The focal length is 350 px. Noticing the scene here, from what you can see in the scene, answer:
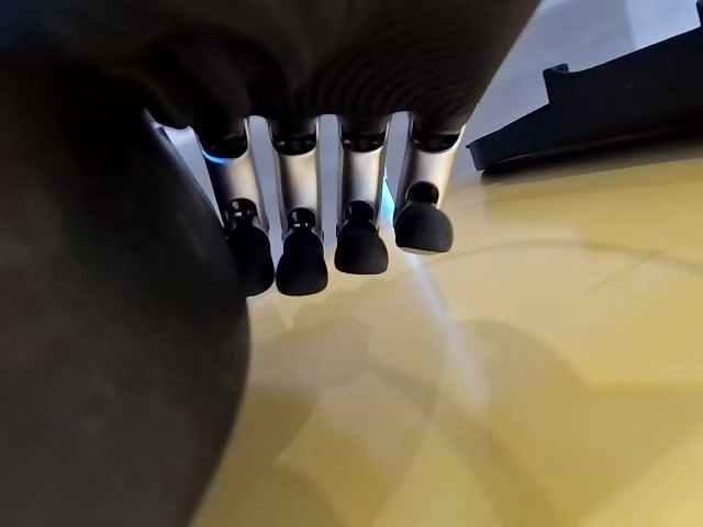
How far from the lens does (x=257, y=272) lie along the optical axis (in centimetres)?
9.5

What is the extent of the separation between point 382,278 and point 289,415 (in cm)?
10.5

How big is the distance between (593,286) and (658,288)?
0.059 ft

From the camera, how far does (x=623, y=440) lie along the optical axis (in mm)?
77

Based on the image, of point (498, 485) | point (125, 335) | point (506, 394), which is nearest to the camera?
point (125, 335)

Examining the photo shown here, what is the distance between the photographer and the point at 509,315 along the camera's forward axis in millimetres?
132

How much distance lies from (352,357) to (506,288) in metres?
0.073

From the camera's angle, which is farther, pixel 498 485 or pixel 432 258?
pixel 432 258

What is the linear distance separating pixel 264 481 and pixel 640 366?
0.118 metres

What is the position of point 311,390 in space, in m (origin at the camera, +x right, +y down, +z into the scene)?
(-0.010, 0.048, 0.152)

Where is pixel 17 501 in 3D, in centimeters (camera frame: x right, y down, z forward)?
(-4.2, 2.9, 4.5)

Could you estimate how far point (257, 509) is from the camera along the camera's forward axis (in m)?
0.110

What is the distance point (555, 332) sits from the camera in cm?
11.4

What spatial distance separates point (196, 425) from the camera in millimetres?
71

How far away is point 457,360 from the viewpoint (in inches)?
4.91

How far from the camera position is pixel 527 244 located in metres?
0.170

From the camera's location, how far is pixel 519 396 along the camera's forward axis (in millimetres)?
100

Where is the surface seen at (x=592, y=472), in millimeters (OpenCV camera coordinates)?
(56, 42, 75)

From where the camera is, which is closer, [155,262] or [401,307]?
[155,262]

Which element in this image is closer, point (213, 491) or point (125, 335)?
point (125, 335)

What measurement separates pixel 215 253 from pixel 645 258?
0.479 feet

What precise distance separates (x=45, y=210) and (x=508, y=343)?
5.01 inches

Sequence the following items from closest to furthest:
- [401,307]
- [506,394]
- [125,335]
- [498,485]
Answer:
[125,335] → [498,485] → [506,394] → [401,307]
